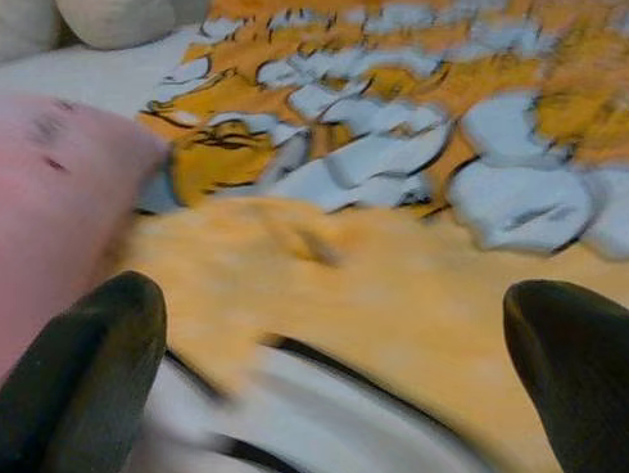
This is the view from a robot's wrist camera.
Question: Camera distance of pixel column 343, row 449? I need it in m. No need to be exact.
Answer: The depth is 0.16m.

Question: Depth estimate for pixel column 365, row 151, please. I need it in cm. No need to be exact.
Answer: Maybe 47cm.

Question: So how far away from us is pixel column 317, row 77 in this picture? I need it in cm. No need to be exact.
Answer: Approximately 68cm.

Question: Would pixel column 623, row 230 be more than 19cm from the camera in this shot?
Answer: Yes.

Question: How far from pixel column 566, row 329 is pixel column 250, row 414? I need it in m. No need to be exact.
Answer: Looks like 0.12m.

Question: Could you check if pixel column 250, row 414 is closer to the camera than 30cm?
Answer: Yes.

